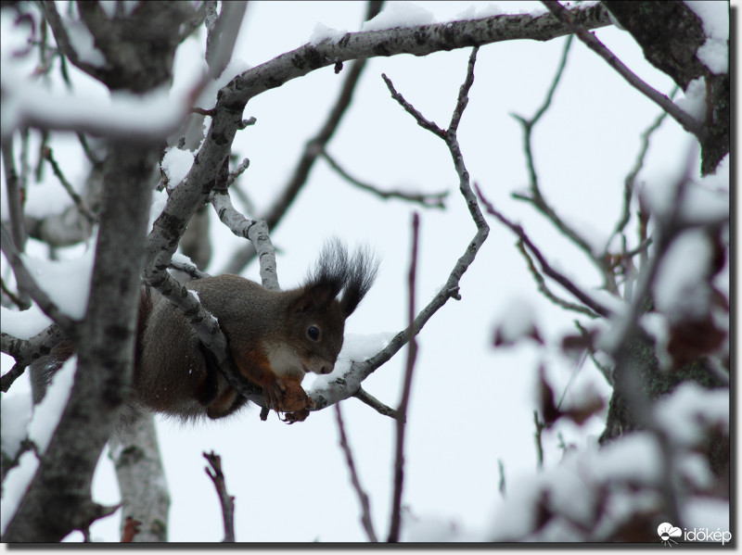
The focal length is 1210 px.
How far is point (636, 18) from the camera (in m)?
0.568
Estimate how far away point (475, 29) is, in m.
0.597
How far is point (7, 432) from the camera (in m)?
0.973
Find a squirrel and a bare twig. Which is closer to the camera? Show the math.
Squirrel: at (249, 335), depth: about 84.9 cm
Bare twig: at (446, 290), depth: about 71.9 cm
Compare the depths: 71.9 < 84.9
Closer: bare twig
